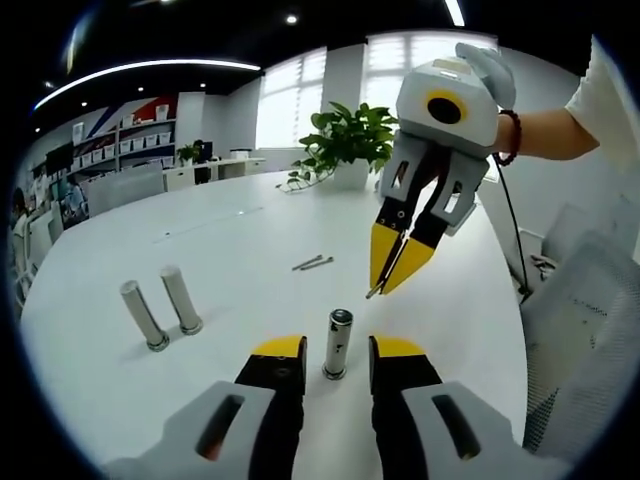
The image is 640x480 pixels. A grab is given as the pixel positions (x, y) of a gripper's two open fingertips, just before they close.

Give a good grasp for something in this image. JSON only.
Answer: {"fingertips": [[155, 303], [205, 295]]}

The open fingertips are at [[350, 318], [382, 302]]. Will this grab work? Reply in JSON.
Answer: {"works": false, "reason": "misses"}

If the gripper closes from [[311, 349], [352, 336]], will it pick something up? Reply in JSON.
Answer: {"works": true}

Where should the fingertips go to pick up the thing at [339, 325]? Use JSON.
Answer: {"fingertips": [[307, 337], [368, 357]]}

